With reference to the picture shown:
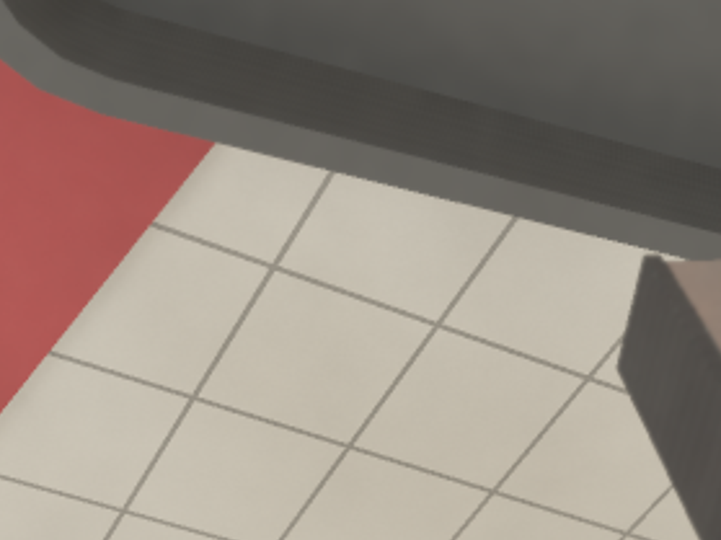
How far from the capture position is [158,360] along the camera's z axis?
201 mm

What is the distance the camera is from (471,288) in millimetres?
201

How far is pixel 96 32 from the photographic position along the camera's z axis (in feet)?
0.48

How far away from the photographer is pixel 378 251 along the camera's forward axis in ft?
0.64

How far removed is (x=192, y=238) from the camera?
18.7cm

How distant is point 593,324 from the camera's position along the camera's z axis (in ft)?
0.69

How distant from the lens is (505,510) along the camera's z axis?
236 millimetres

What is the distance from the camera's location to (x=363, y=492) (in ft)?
0.75
